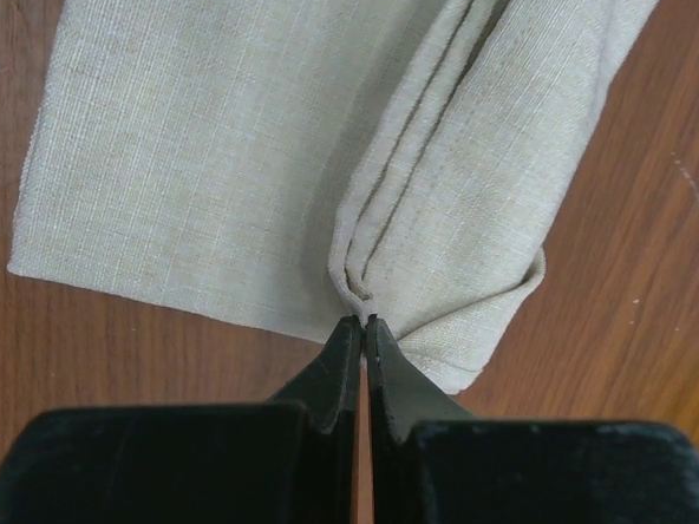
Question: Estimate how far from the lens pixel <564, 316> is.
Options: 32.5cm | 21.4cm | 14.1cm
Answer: 21.4cm

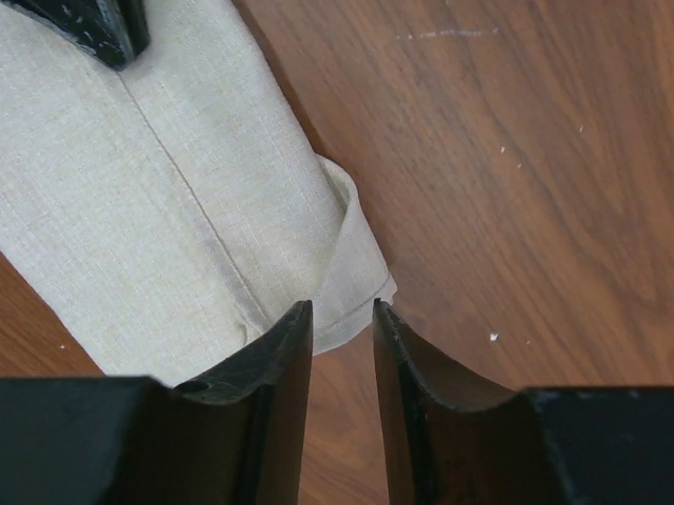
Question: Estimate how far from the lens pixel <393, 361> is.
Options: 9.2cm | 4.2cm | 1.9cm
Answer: 9.2cm

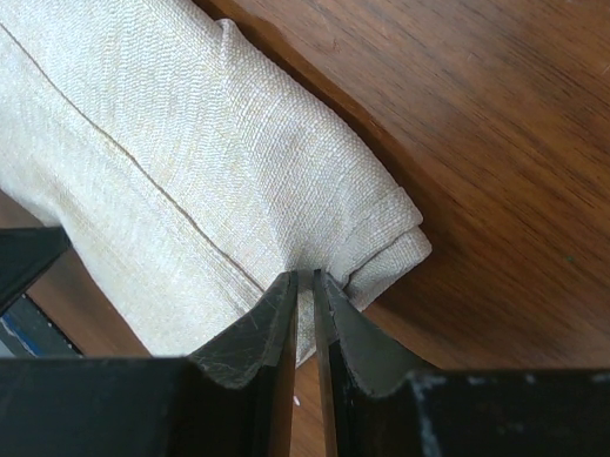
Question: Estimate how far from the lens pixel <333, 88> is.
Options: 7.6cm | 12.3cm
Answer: 12.3cm

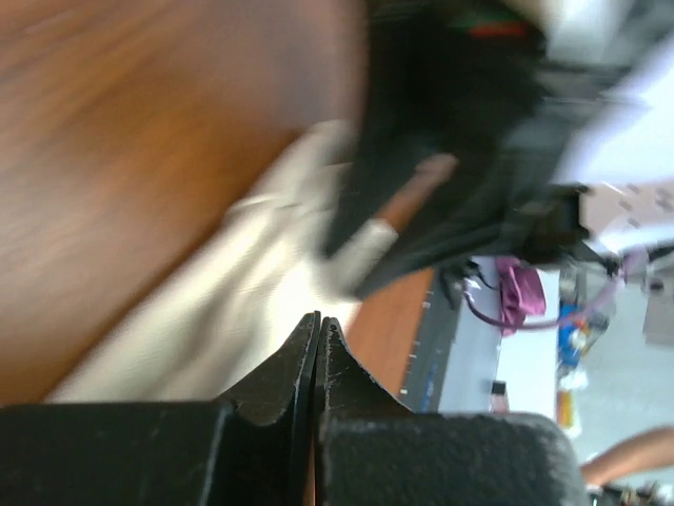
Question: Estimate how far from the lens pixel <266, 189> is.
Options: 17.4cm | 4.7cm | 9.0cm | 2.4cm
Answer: 17.4cm

